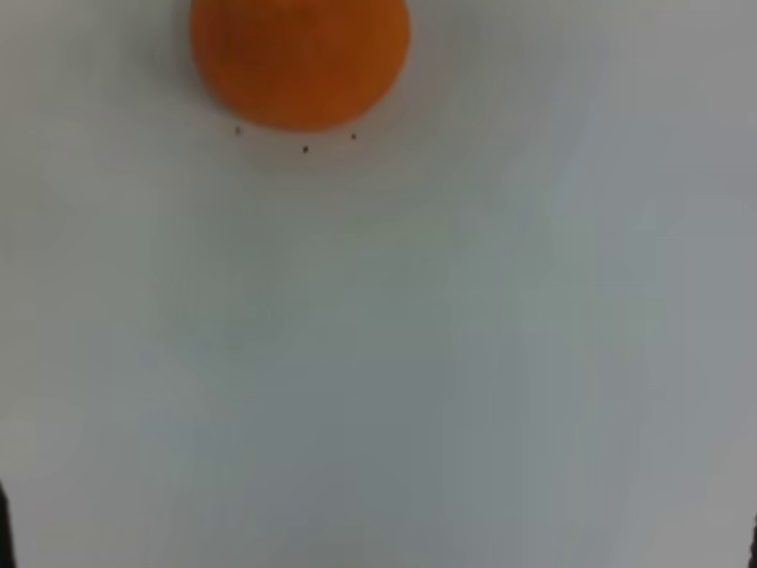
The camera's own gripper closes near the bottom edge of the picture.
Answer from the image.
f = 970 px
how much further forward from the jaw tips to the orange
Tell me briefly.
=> Still 26.0 cm.
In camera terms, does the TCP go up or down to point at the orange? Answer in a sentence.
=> Nudge it up.
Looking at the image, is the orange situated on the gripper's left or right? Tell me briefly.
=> Left, judging by the image.
